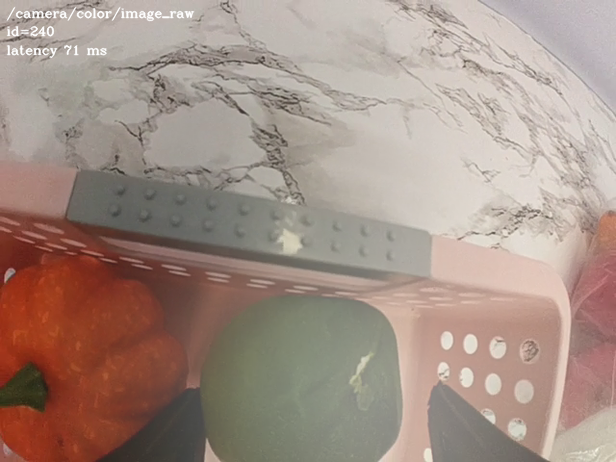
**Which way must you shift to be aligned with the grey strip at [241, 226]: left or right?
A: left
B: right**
A: left

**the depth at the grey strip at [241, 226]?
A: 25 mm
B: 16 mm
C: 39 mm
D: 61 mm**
D: 61 mm

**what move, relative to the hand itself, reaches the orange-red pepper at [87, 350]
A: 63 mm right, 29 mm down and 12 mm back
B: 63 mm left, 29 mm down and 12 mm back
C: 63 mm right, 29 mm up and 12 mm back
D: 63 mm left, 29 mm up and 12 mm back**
D: 63 mm left, 29 mm up and 12 mm back

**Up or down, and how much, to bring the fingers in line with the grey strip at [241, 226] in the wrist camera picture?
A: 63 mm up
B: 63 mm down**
A: 63 mm up

